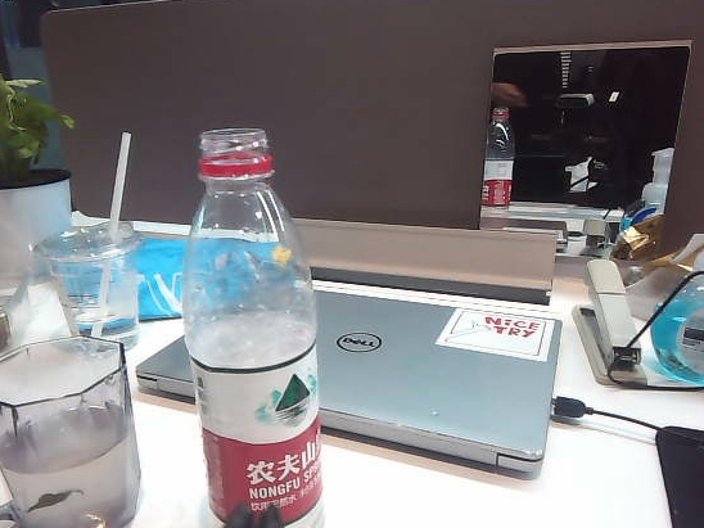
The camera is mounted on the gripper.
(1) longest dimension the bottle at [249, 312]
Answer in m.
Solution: 0.179 metres.
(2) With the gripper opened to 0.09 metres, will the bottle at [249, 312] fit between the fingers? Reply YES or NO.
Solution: YES.
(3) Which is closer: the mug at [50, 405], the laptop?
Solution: The mug.
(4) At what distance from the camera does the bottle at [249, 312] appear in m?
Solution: 0.251 metres.
